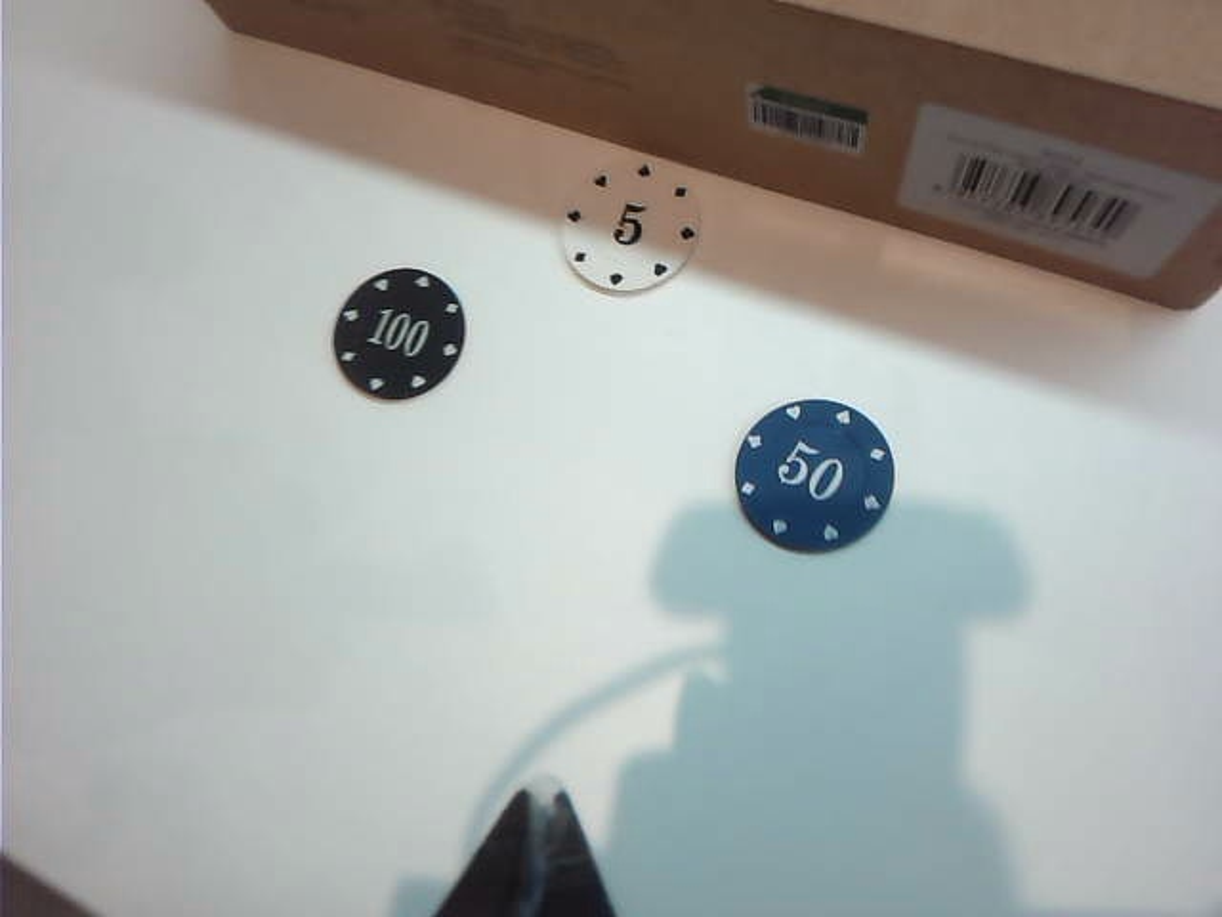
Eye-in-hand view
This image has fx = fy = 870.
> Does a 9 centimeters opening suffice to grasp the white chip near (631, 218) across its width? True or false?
True
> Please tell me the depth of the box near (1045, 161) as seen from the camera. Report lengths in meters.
0.178
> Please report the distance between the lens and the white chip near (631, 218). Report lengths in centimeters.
23.7
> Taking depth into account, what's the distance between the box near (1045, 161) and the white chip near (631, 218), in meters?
0.103
